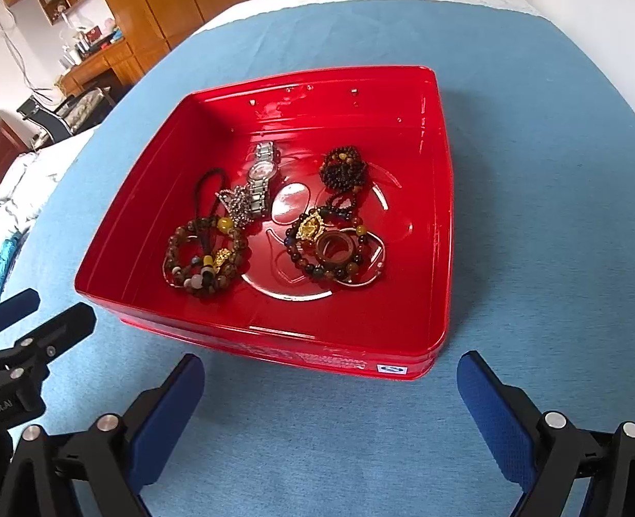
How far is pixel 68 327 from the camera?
115mm

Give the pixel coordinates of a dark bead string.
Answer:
[343,169]

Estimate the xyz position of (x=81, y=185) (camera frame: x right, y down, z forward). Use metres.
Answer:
(-0.369, -0.115, 0.380)

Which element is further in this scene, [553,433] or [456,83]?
[456,83]

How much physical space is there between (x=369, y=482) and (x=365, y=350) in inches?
3.64

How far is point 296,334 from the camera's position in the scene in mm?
194

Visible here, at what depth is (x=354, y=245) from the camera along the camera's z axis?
0.206 meters

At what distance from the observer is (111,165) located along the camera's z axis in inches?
14.78

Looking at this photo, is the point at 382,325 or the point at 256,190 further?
the point at 256,190

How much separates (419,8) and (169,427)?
745mm

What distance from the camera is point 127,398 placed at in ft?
0.646

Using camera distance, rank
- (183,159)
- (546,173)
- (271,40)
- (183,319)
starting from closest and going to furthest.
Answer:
(183,319)
(546,173)
(183,159)
(271,40)

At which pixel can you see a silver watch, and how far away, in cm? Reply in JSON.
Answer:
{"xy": [262, 172], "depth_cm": 26.4}

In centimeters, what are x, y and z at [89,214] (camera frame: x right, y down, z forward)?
(-30.0, -5.9, 33.0)

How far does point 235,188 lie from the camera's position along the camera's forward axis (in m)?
0.264

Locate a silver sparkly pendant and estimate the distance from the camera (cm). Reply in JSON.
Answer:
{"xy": [236, 205], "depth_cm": 24.9}

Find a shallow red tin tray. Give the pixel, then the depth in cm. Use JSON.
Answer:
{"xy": [125, 233], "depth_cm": 22.9}

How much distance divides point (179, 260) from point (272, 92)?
172 millimetres

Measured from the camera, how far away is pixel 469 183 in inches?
8.89

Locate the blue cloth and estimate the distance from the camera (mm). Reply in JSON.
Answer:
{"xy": [562, 223], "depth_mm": 191}

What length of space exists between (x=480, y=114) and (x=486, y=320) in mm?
216

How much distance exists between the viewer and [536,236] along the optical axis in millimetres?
192
